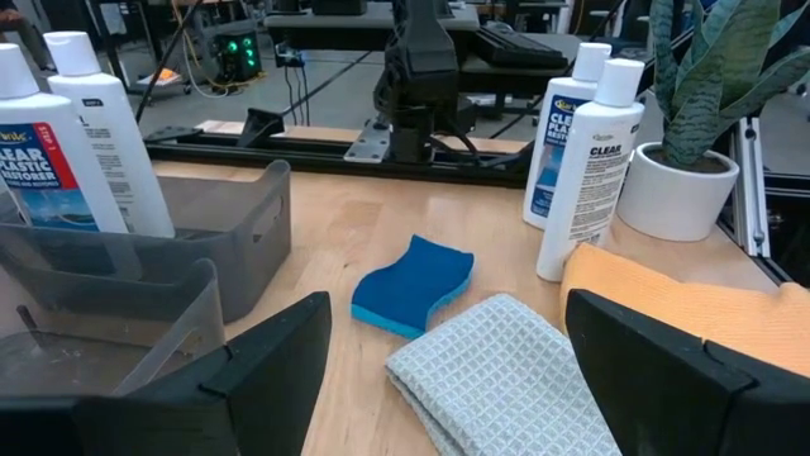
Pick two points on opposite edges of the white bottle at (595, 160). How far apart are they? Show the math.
Physical size ≈ 15.2 cm
Edge pixels: (569, 255), (623, 60)
Size in the image = √((623 − 569)² + (255 − 60)²) = 202 px
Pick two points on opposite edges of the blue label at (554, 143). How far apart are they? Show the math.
Physical size ≈ 11.8 cm
Edge pixels: (531, 209), (570, 98)
Size in the image = √((570 − 531)² + (209 − 98)²) = 118 px
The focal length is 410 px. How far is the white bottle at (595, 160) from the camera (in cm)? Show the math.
Depth = focal length × physical size / size in the image = 410 × 15.2 / 202 = 30.9 cm
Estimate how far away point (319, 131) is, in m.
0.661
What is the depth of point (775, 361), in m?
0.254
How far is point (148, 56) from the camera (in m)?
4.220
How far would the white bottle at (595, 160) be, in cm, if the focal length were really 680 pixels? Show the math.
Depth = focal length × physical size / size in the image = 680 × 15.2 / 202 = 51.2 cm
